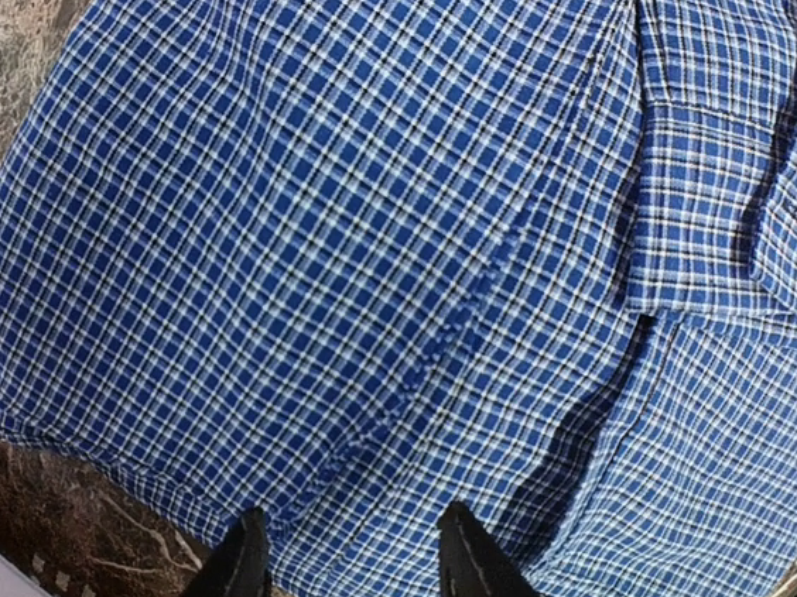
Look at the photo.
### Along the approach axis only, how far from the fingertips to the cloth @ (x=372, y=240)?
1.8 in.

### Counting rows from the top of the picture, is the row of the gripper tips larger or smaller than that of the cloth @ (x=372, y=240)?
Larger.

